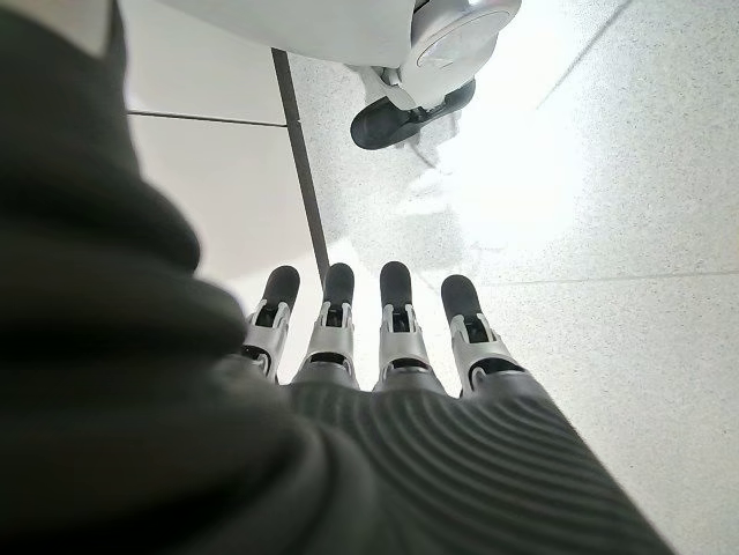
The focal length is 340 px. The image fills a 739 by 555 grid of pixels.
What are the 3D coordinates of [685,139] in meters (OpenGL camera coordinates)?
(0.414, 0.168, -0.401)

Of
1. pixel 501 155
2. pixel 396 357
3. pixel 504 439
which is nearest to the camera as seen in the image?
pixel 504 439

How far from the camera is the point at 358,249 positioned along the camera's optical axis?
0.585 metres

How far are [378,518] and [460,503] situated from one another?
0.042 ft

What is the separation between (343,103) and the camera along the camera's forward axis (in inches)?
20.37

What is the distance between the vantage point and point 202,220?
0.348 meters

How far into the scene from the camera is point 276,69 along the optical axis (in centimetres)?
49.9

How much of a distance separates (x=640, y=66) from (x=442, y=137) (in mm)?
232

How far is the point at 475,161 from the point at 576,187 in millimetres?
136

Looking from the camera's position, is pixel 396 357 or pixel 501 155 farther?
pixel 501 155

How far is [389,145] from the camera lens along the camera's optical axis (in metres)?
0.516

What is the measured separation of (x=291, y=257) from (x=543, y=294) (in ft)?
1.249

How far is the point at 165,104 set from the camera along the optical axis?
0.316m

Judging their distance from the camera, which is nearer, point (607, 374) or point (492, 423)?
point (492, 423)

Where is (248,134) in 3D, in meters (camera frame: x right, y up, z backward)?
(-0.113, 0.182, -0.432)

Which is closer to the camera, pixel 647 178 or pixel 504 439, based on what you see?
pixel 504 439

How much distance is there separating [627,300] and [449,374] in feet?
0.924

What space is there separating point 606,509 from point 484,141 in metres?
0.508

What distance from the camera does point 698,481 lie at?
0.525 m

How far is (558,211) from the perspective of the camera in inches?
18.71

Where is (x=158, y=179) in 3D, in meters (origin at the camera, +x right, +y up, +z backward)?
(-0.159, 0.088, -0.303)

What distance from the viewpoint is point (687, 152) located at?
1.325ft

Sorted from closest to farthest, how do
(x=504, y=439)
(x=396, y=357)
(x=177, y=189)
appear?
(x=504, y=439) < (x=396, y=357) < (x=177, y=189)
